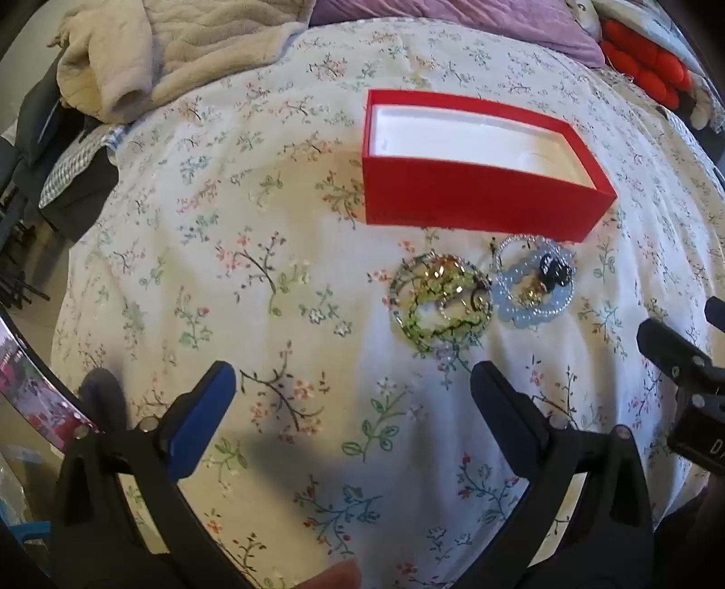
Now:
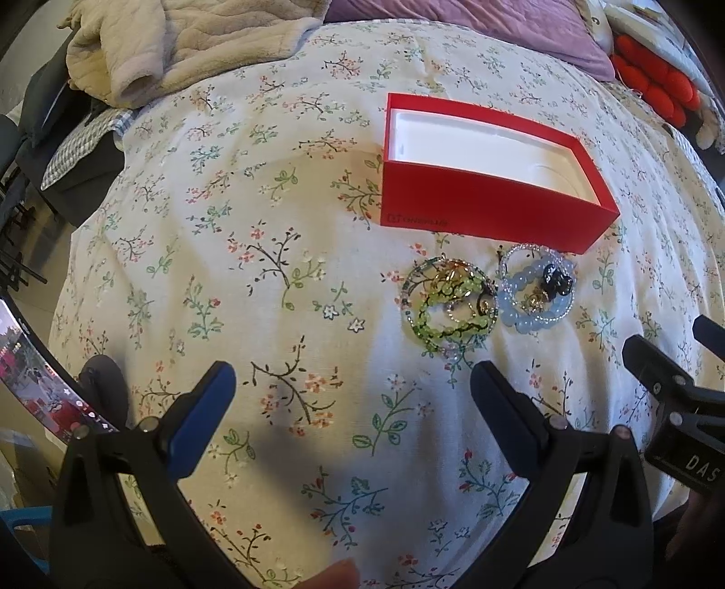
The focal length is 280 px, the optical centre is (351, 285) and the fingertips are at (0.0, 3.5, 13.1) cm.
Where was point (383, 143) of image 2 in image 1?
[363, 140]
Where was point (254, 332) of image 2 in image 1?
[242, 339]
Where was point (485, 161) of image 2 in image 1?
[473, 152]
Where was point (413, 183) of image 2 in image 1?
[396, 178]
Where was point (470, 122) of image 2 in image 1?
[455, 113]
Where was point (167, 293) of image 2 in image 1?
[159, 304]
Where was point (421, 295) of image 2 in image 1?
[410, 294]
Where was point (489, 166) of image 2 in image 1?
[476, 156]
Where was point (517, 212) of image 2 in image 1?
[507, 202]
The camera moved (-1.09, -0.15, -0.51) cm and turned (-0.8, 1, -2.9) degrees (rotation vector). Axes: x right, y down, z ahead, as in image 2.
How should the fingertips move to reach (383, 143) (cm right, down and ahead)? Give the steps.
Match in image 1: (363, 140)
Lens distortion: too large to triangulate
Depth ≈ 22.5 cm
Right of the camera ≈ 2.8 cm
Down from the camera ≈ -12.6 cm
Offset = (right, down, depth) - fingertips = (2.8, -12.6, 22.5) - (0.0, 3.5, 13.1) = (2.8, -16.1, 9.4) cm
Between the fingers? no
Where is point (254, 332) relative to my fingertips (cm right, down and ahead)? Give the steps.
Match in image 1: (242, 339)
Lens distortion: too large to triangulate
Depth ≈ 16.1 cm
Right of the camera ≈ -5.9 cm
Down from the camera ≈ 2.8 cm
Offset = (right, down, depth) - fingertips = (-5.9, 2.8, 16.1) - (0.0, 3.5, 13.1) = (-5.9, -0.7, 3.0) cm
Between the fingers? no
